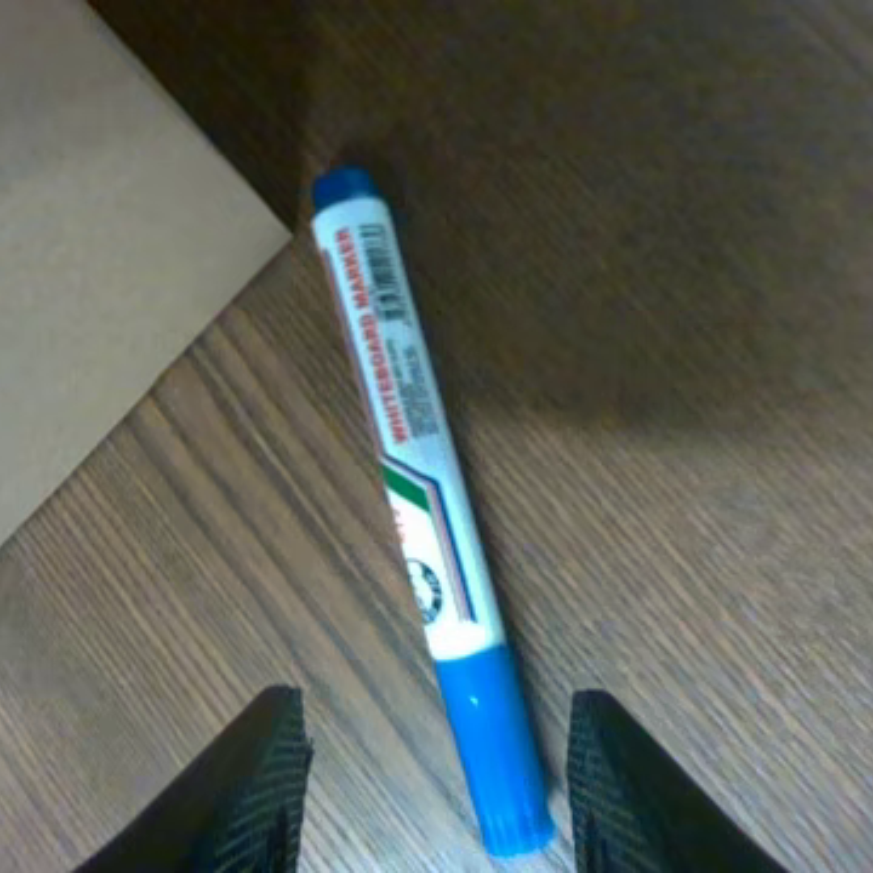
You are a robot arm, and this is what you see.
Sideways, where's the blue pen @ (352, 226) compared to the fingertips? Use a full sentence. The lateral move that lines the hand up with the blue pen is 1.8 cm left.
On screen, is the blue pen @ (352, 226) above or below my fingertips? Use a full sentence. In the photo, the blue pen @ (352, 226) is above the fingertips.
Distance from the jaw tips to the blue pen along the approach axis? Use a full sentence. In the gripper's forward direction, the gap from the tips to the blue pen measures 9.0 cm.
